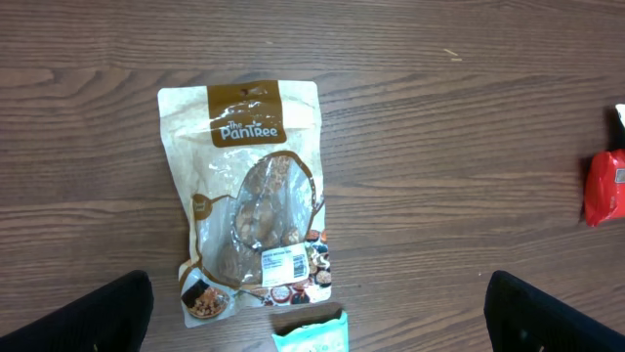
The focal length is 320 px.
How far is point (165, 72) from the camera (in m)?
0.307
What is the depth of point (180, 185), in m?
0.286
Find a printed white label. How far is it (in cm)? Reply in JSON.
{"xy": [285, 260], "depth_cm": 31.5}
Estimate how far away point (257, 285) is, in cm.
30.7
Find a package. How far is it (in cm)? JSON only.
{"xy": [241, 128], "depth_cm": 29.6}
